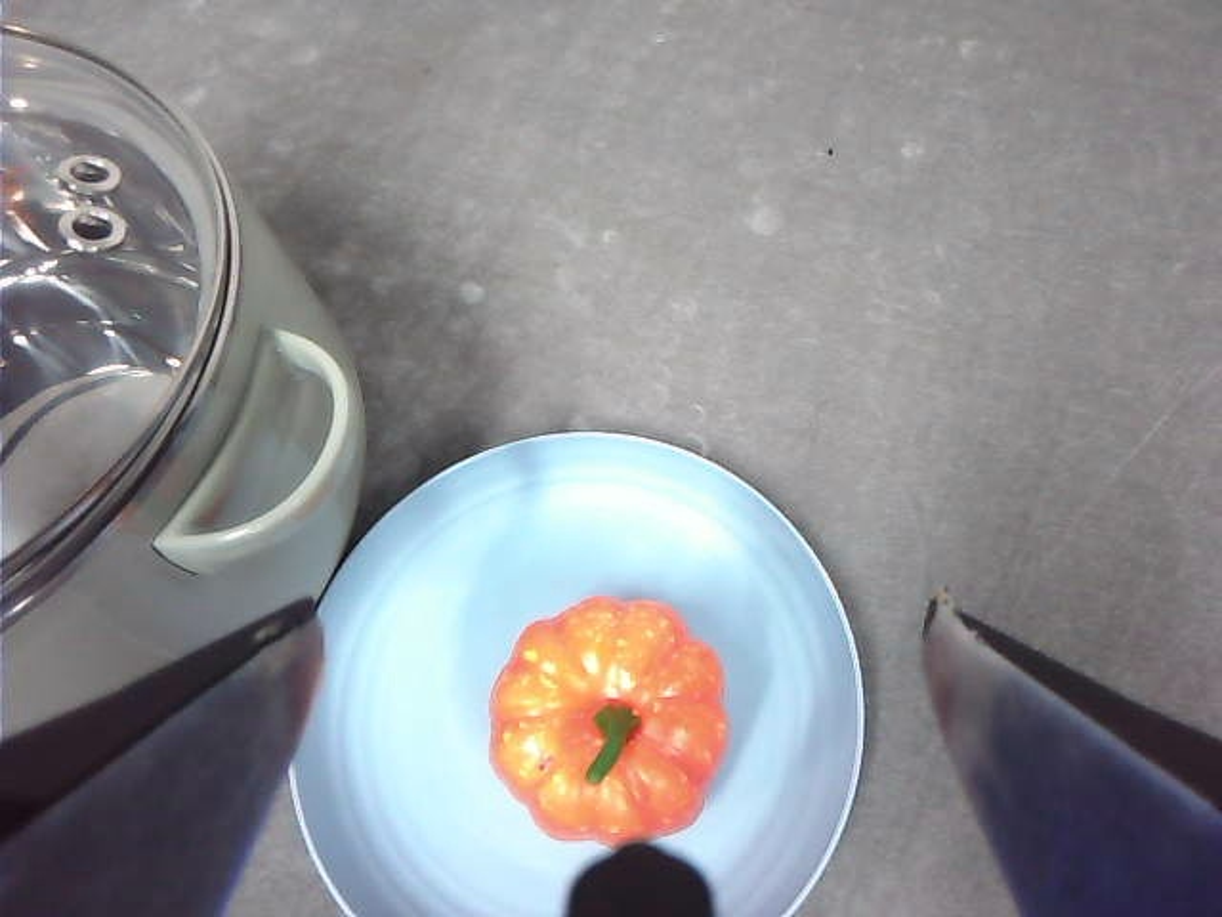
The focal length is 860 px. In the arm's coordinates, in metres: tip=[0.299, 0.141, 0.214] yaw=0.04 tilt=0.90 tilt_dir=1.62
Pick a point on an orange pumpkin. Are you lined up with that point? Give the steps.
Orange pumpkin: at (608, 715)
Where the gripper would land, going straight down: (627, 782)
Gap right in the picture ≈ -0.006 m
Gap up in the picture ≈ 0.018 m
Picture right, in the arm's axes = (cos(yaw), sin(yaw)) = (cos(0.04), sin(0.04)) = (0.999, 0.040)
Picture up, in the arm's axes = (-sin(yaw), cos(yaw)) = (-0.040, 0.999)
Move = gap right * picture right + gap up * picture up = -0.006 * (0.999, 0.040) + 0.018 * (-0.040, 0.999) = (-0.007, 0.018) m
Target = tip + move = (0.299, 0.141) + (-0.007, 0.018) = (0.292, 0.159) m
Distance to move = sqrt((-0.007)^2 + 0.018^2) = 0.019 m
Lined up (within 0.02 m)? 0.019 < 0.02, so yes
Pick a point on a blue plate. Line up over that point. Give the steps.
Blue plate: at (545, 524)
Where the gripper would land, going straight down: (627, 782)
Gap right in the picture ≈ -0.035 m
Gap up in the picture ≈ 0.106 m
Picture right, in the arm's axes = (cos(yaw), sin(yaw)) = (cos(0.04), sin(0.04)) = (0.999, 0.040)
Picture up, in the arm's axes = (-sin(yaw), cos(yaw)) = (-0.040, 0.999)
Move = gap right * picture right + gap up * picture up = -0.035 * (0.999, 0.040) + 0.106 * (-0.040, 0.999) = (-0.039, 0.104) m
Target = tip + move = (0.299, 0.141) + (-0.039, 0.104) = (0.260, 0.245) m
Distance to move = sqrt((-0.039)^2 + 0.104^2) = 0.111 m
Lined up to begin with (within 0.02 m)? 0.111 >= 0.02, so no
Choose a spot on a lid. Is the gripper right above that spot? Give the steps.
Lid: at (111, 230)
Where the gripper would land, going straight down: (627, 782)
Gap right in the picture ≈ -0.190 m
Gap up in the picture ≈ 0.184 m
Picture right, in the arm's axes = (cos(yaw), sin(yaw)) = (cos(0.04), sin(0.04)) = (0.999, 0.040)
Picture up, in the arm's axes = (-sin(yaw), cos(yaw)) = (-0.040, 0.999)
Move = gap right * picture right + gap up * picture up = -0.190 * (0.999, 0.040) + 0.184 * (-0.040, 0.999) = (-0.197, 0.176) m
Target = tip + move = (0.299, 0.141) + (-0.197, 0.176) = (0.102, 0.317) m
Distance to move = sqrt((-0.197)^2 + 0.176^2) = 0.264 m
Lined up (within 0.02 m)? 0.264 >= 0.02, so no
